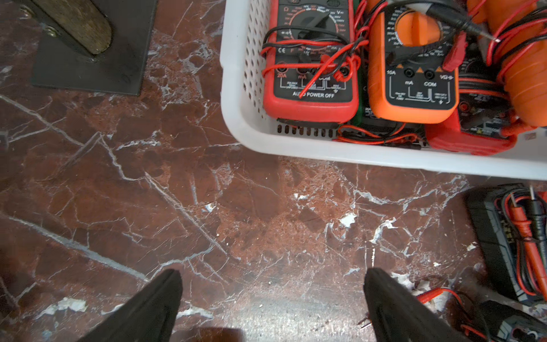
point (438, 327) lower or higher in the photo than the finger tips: Lower.
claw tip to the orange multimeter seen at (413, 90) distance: 19.5 cm.
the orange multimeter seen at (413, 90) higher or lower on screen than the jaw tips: Higher.
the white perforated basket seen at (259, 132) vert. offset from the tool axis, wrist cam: 4.7 cm up.
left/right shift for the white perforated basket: 1.0 cm to the left.
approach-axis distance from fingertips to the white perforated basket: 7.7 cm.
